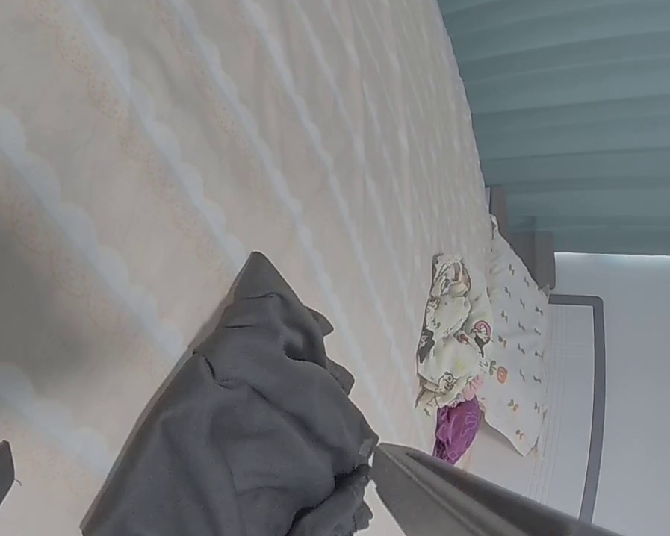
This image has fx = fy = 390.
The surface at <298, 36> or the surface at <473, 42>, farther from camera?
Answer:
surface at <473, 42>
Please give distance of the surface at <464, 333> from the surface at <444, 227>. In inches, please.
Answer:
8.7
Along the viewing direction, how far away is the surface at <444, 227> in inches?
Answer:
32.2
